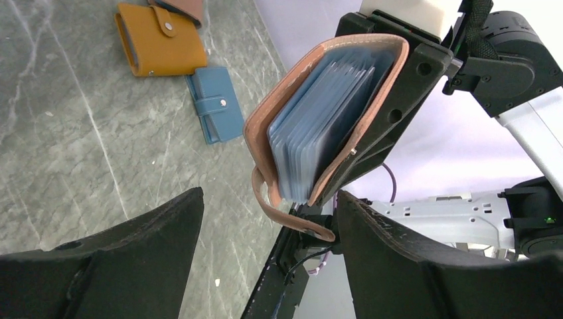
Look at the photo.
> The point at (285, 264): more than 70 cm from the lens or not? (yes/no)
no
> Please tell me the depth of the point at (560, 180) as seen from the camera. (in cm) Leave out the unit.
30
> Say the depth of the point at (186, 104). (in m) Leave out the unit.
0.38
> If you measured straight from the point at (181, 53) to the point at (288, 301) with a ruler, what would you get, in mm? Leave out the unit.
437
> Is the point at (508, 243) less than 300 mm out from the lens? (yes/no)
no
